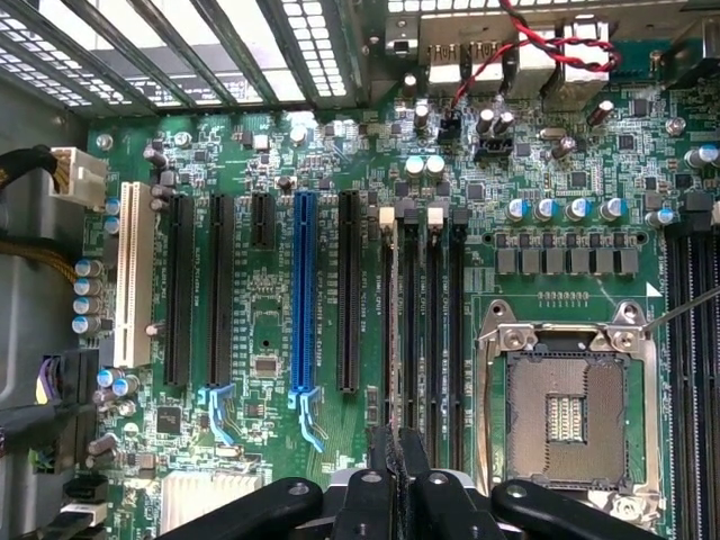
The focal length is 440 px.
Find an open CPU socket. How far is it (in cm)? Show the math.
Location: (568, 410)
Edges: (482, 414), (657, 414)
Size in the image = 657 - 482 = 175 px
True size ≈ 7.5 cm
Distance from the camera = focal length * true size / size in the image = 440 * 7.5 / 175 = 18.9 cm
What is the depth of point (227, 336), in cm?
21.0
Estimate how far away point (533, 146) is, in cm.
20.2
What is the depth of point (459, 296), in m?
0.199
